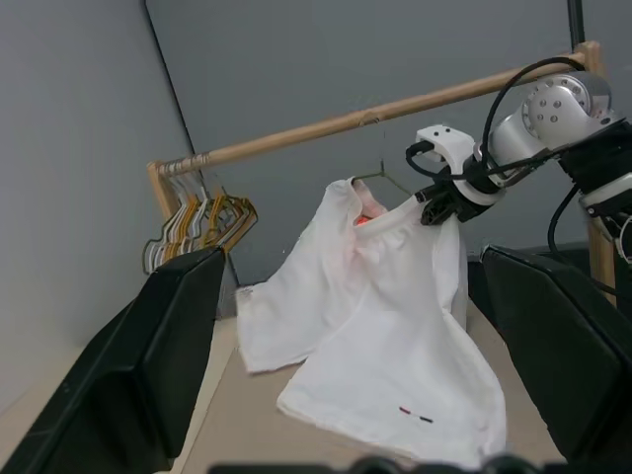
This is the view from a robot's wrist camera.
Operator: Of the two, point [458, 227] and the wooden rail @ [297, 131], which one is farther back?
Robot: The farther one is the wooden rail @ [297, 131].
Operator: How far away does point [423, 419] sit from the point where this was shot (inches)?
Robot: It's 15.2 in away.
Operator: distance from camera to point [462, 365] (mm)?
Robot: I'd say 402 mm.
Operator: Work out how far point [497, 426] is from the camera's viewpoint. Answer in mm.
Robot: It's 346 mm away.
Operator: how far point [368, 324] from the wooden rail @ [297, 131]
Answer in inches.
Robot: 13.1 in
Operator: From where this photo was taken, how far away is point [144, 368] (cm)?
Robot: About 6.0 cm from the camera.
